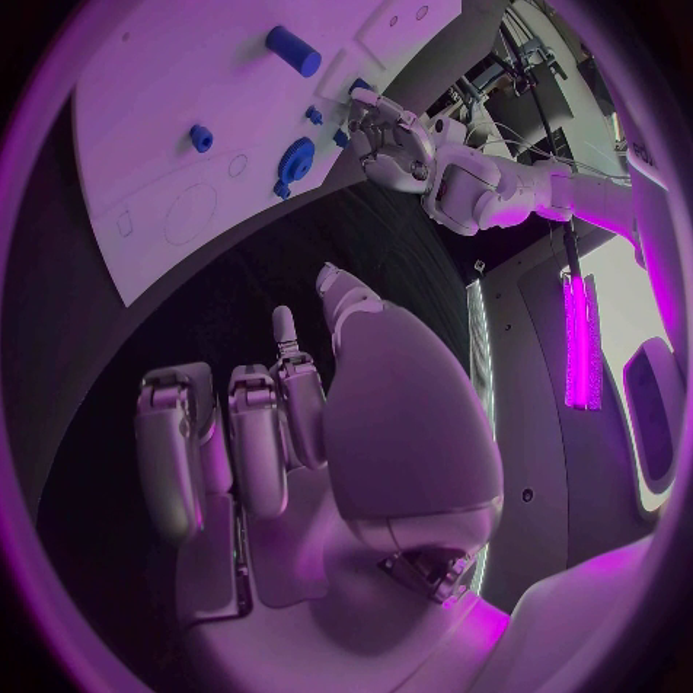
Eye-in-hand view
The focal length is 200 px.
### How far does the spot at pixel column 222, row 163 lie from the point of view of this shot (meters)?
0.131

### depth of the spot at pixel column 303, row 184
Use meters.
0.310

### Depth to the spot at pixel column 262, row 157, please. Use meters.
0.173

### What's farther from the viewpoint: the spot at pixel column 181, row 227 or the spot at pixel column 486, row 270?
spot at pixel column 486, row 270

